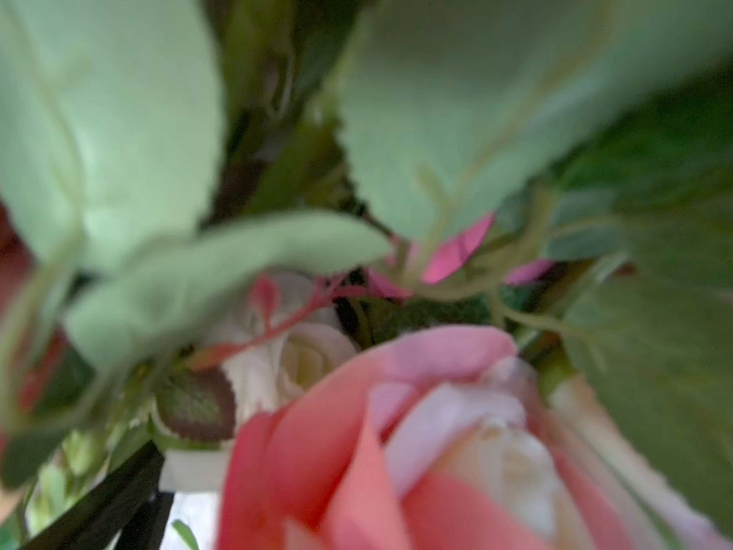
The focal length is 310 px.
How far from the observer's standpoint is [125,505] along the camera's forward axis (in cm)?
6.6

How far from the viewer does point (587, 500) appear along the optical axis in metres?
0.081

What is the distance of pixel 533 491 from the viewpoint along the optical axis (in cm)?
7.2

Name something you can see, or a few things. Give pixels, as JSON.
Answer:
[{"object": "pink rose", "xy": [376, 452]}]

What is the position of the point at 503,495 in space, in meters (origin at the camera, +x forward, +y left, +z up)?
(0.070, -0.028, -0.043)

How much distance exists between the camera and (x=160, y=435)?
0.247 ft

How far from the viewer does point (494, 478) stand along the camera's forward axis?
0.231 ft

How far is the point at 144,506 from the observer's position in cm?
7.6

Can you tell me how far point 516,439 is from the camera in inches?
2.97

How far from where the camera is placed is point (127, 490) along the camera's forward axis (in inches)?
2.62

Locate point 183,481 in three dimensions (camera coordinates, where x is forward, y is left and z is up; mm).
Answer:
(78, 49, -51)
